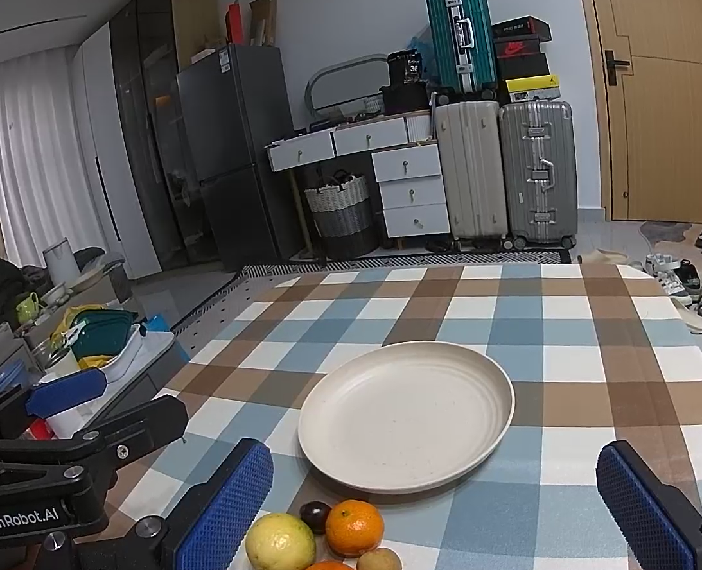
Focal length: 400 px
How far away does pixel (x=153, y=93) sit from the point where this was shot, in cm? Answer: About 240.4 cm.
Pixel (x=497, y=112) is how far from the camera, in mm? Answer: About 1624 mm.
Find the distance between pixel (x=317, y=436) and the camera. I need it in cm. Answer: About 34.4 cm.
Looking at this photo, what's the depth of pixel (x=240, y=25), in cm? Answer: About 216.7 cm.
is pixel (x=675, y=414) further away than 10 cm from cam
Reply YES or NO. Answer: YES.
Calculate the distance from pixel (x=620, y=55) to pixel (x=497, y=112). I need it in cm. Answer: About 89.9 cm.
